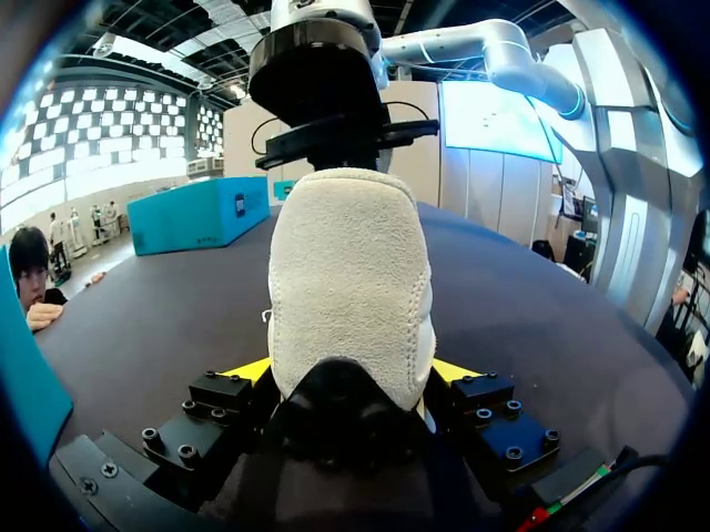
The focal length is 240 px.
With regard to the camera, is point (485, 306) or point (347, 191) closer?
point (347, 191)

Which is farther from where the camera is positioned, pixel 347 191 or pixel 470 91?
pixel 470 91

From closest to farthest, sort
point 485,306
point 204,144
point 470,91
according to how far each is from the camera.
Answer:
point 485,306 < point 470,91 < point 204,144

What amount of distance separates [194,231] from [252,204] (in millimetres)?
201

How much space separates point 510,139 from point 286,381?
2105 mm

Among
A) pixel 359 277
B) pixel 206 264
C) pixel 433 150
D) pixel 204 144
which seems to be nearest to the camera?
pixel 359 277

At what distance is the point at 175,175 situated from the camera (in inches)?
153.47

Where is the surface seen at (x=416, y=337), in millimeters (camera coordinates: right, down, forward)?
(22, 23, 76)

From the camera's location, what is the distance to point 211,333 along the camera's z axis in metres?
0.180

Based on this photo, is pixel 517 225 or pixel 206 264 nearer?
pixel 206 264

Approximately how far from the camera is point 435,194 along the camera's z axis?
2.086 m

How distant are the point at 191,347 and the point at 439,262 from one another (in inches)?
13.06

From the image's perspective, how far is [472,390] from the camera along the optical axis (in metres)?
0.067

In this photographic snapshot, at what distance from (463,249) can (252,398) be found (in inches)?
16.07

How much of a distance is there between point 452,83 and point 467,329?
2228 mm

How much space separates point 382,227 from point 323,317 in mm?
35

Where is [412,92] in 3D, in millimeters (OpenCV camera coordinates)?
(560, -1706, 1709)

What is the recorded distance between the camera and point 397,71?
3837mm

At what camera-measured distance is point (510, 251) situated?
15.49 inches

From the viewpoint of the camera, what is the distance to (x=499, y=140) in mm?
1400

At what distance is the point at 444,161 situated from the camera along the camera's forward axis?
1.945m

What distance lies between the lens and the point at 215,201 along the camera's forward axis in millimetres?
387

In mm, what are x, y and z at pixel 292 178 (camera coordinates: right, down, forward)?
(-629, -951, 2231)
